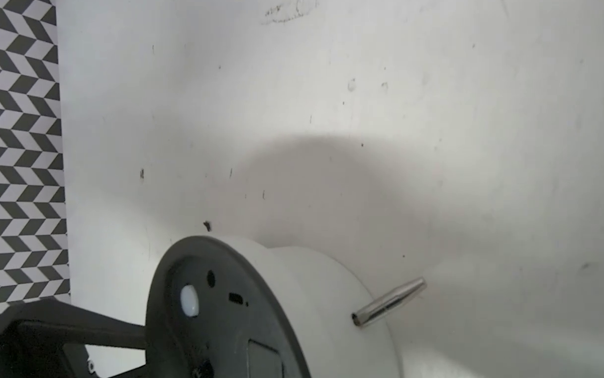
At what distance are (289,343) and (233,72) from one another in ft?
0.506

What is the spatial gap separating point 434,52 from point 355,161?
44 millimetres

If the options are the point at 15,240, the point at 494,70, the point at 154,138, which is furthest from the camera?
the point at 15,240

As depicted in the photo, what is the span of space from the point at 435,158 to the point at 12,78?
1.933 ft

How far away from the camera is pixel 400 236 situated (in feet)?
0.402

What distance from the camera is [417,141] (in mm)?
122

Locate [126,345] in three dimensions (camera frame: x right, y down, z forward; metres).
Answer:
(-0.092, 0.076, 0.163)

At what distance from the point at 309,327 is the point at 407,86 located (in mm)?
86

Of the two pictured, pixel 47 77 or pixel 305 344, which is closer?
pixel 305 344

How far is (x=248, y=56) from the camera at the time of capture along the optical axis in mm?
189

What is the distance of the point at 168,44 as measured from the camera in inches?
10.02

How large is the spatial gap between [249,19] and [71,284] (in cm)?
50.1

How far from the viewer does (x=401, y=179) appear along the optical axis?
124mm

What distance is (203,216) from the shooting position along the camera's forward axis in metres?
0.216

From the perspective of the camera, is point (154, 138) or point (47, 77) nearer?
point (154, 138)

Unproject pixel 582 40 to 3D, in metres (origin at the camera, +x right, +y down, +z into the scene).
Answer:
(0.073, -0.035, 0.094)

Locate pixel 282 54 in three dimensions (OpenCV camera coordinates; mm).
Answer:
(-9, -60, 171)

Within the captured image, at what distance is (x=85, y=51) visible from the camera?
15.43 inches

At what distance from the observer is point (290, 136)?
0.539 feet

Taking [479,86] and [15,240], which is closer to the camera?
[479,86]

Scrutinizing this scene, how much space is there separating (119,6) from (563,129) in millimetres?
354

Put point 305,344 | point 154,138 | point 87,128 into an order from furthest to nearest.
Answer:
point 87,128
point 154,138
point 305,344

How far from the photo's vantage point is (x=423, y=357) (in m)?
0.114
